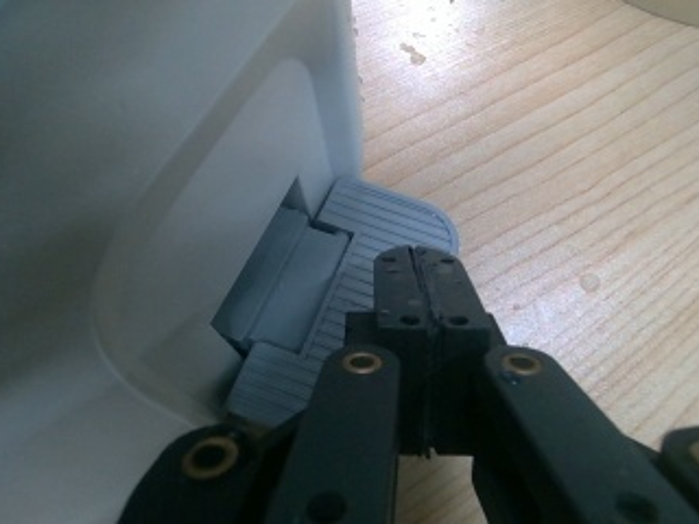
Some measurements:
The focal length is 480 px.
the spot at [645, 280] camera range = 13 cm
the spot at [566, 193] depth (from camera) = 14 cm
estimated depth of the spot at [234, 136] = 8 cm
the spot at [274, 99] / the spot at [645, 280] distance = 11 cm
3D dist the spot at [175, 409] to the spot at [328, 228] = 6 cm
true distance the spot at [25, 60] to the spot at [566, 193] = 14 cm
